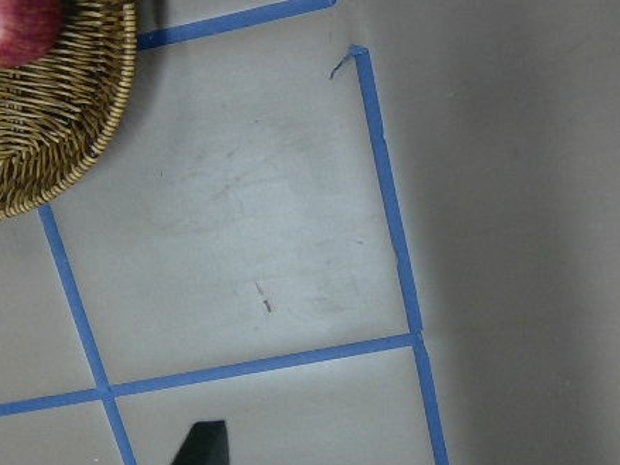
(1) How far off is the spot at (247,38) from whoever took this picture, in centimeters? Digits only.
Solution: 41.7
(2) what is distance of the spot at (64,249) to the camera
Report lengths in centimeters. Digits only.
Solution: 47.2
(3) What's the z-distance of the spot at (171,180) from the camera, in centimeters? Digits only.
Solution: 44.8
